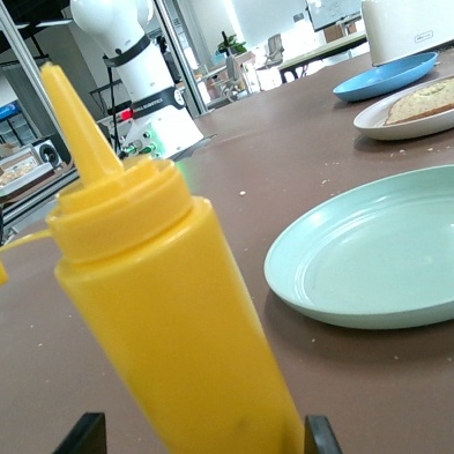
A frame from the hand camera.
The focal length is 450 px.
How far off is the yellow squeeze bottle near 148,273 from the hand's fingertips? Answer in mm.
94mm
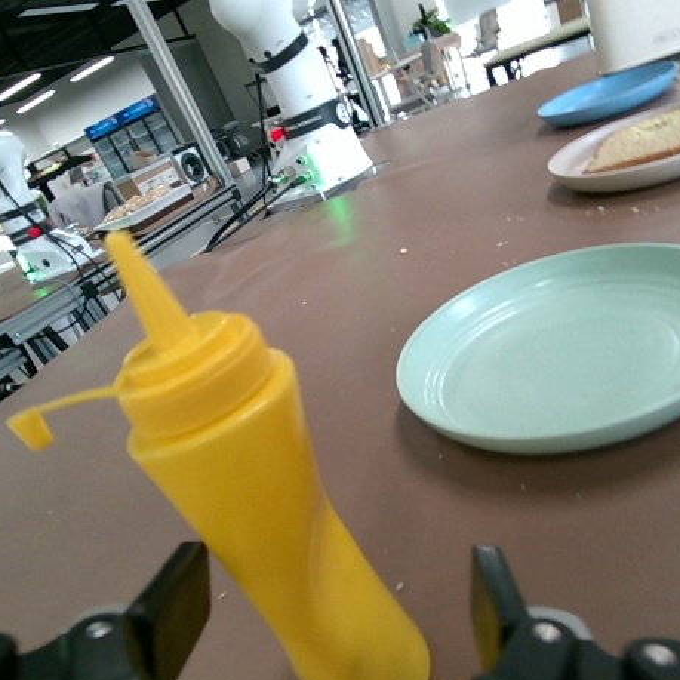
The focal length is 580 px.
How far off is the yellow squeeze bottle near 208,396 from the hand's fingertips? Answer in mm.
69mm
